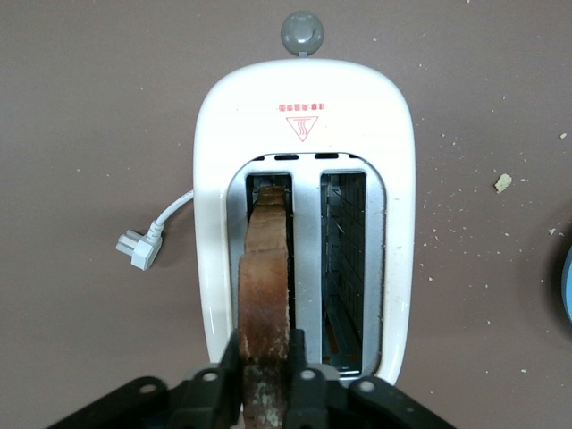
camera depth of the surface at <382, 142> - 188 millimetres.
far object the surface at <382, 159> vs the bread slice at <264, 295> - The surface at <382, 159>.
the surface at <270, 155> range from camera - 189 millimetres.
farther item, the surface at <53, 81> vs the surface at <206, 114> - The surface at <53, 81>.
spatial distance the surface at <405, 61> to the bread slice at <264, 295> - 294 millimetres.
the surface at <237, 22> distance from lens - 319 millimetres.
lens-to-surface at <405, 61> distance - 331 millimetres.
